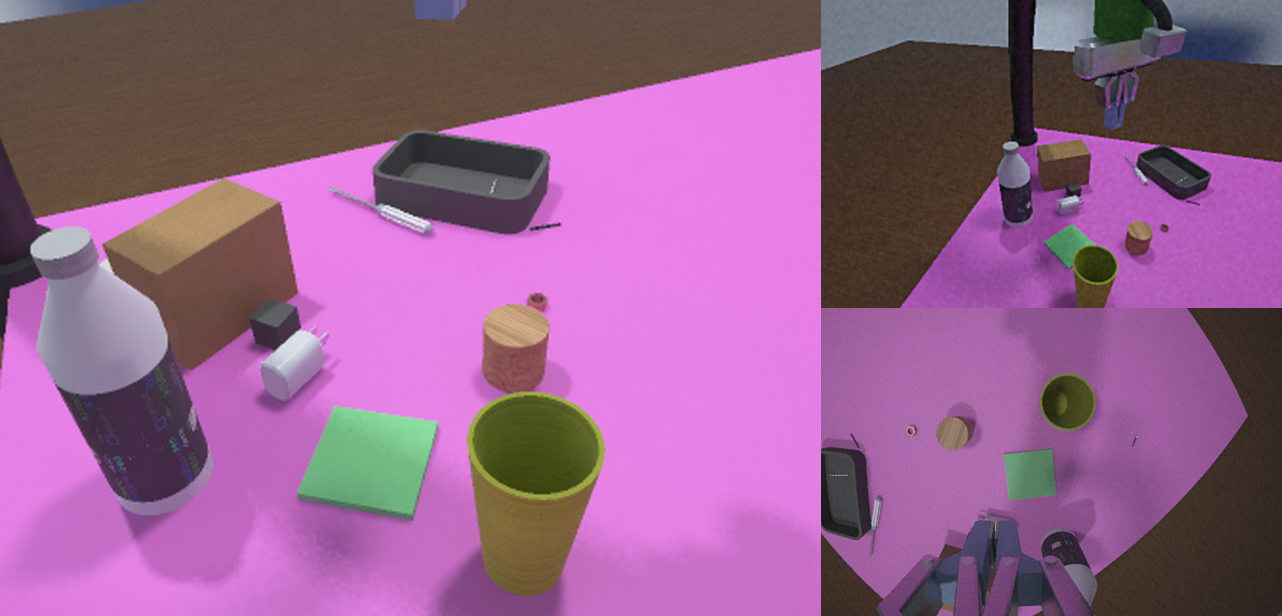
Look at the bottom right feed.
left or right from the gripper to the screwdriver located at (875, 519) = left
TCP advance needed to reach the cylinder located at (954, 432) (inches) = 9.8
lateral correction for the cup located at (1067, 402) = right
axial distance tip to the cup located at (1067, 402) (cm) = 29.3
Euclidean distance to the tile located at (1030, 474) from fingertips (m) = 0.297
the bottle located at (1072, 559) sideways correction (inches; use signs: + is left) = -3.6
